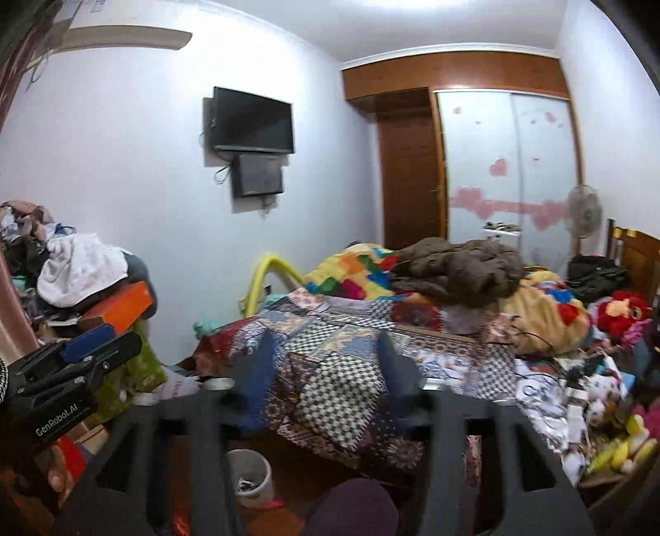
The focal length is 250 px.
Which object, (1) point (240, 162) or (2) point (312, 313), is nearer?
(2) point (312, 313)

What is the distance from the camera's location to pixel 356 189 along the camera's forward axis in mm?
2799

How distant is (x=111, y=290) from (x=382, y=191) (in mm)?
3158

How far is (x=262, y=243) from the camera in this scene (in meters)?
1.77

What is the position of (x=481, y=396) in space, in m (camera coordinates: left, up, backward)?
(-0.434, -0.337, -0.535)

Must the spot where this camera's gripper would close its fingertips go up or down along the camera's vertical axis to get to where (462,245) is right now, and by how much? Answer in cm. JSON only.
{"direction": "up", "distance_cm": 16.8}

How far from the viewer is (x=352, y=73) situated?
2.25m

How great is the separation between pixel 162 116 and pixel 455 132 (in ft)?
7.88

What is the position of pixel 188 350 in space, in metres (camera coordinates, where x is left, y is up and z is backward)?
(0.813, -0.477, -1.348)

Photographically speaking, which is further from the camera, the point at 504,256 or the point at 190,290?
the point at 190,290

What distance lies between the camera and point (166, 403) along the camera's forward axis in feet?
0.27

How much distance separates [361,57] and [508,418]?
127.01 inches

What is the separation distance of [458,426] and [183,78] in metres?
1.75

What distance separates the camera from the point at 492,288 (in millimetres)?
700

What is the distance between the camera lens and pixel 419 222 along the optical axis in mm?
3023

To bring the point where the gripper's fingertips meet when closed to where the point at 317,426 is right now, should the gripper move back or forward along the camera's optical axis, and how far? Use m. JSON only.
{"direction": "forward", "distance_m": 0.440}

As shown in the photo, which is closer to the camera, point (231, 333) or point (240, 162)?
point (231, 333)

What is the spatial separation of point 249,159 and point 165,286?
0.93 m

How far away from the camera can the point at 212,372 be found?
34.41 inches

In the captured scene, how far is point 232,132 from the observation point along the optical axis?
51.75 inches

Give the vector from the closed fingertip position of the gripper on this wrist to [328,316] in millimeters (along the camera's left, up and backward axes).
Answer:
(-22, -133, -841)

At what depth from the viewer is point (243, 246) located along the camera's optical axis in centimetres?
163.4

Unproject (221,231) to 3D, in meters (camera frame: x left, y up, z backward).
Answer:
(0.623, 0.256, -1.477)

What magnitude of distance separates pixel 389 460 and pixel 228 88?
79.33 inches

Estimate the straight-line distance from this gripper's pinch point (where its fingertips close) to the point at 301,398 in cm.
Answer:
57.5

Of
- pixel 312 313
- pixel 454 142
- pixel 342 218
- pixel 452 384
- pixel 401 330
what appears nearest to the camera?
pixel 452 384

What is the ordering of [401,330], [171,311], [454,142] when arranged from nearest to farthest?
1. [401,330]
2. [171,311]
3. [454,142]
